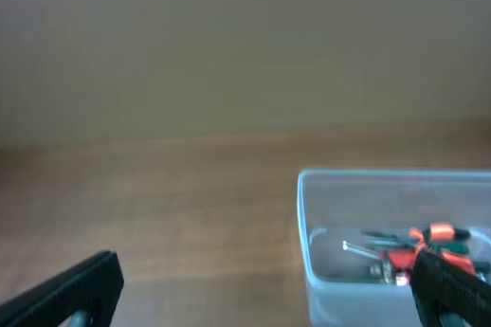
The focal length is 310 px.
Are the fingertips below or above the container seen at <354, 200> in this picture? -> Below.
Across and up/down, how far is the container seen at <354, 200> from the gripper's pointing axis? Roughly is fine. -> Right by 127mm / down by 187mm.
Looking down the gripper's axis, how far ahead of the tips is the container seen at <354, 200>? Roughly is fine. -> 314mm.
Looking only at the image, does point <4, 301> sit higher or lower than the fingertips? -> Lower.
